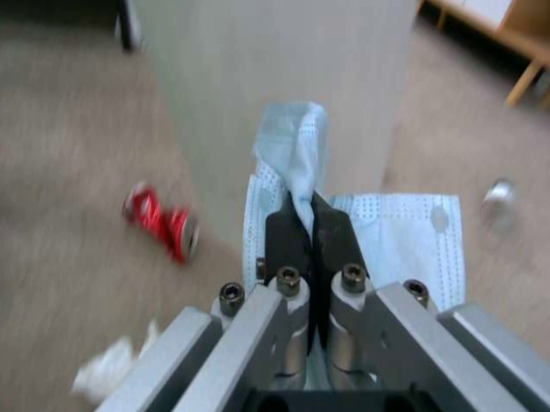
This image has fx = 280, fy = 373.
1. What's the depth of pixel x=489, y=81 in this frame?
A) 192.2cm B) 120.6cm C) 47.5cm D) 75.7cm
B
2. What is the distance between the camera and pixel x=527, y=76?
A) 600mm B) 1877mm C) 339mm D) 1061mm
D
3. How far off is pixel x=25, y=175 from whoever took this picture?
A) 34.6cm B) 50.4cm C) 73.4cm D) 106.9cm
B
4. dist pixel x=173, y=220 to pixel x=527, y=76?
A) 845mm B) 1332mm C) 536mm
B
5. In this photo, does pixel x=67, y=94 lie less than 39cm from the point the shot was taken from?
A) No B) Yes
A
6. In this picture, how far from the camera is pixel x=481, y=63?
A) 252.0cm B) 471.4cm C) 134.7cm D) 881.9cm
C
